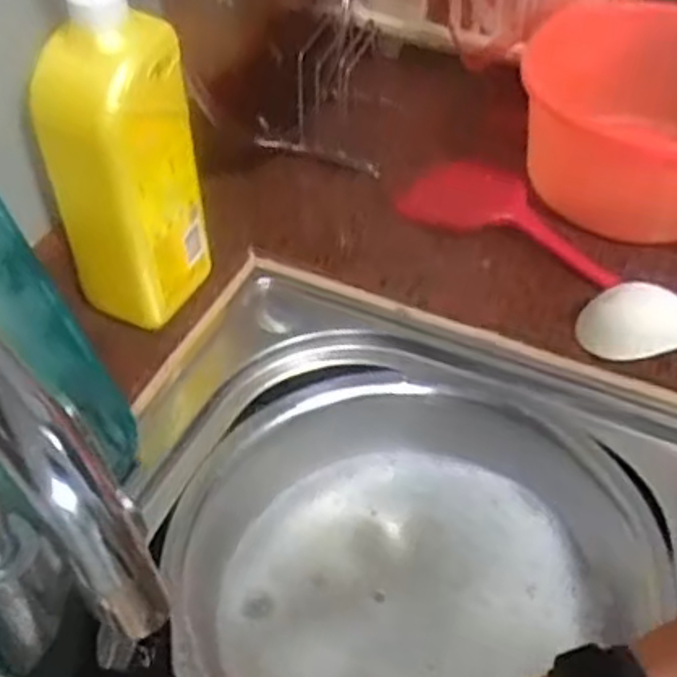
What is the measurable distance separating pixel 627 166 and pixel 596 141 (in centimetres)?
3.3

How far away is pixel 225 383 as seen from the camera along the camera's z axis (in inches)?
27.39

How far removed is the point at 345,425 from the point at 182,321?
158 mm

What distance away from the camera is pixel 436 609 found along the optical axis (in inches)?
25.20

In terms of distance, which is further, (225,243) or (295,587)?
(225,243)

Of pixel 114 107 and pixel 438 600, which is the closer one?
pixel 114 107

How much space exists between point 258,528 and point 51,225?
27.0cm

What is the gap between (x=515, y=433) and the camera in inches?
27.10

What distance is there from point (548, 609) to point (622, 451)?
12.5 centimetres

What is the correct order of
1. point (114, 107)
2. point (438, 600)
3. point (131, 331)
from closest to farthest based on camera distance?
point (114, 107) < point (438, 600) < point (131, 331)

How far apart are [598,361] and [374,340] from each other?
0.559 ft

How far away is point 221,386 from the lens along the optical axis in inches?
27.61

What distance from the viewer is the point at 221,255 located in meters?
0.777

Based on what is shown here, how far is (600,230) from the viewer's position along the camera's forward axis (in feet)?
2.503

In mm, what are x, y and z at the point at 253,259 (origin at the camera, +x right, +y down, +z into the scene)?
(-71, -65, 765)

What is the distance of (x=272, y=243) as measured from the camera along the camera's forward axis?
0.775 metres

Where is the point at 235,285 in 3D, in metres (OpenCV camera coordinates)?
(-0.085, -0.043, 0.761)

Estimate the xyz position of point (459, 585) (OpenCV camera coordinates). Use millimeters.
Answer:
(86, 176, 653)

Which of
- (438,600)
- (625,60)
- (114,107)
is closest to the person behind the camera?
(114,107)

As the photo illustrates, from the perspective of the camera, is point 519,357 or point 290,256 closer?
point 519,357

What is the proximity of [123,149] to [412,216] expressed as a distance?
0.829ft

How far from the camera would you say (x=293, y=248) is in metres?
0.776

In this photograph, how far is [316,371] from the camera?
0.707m
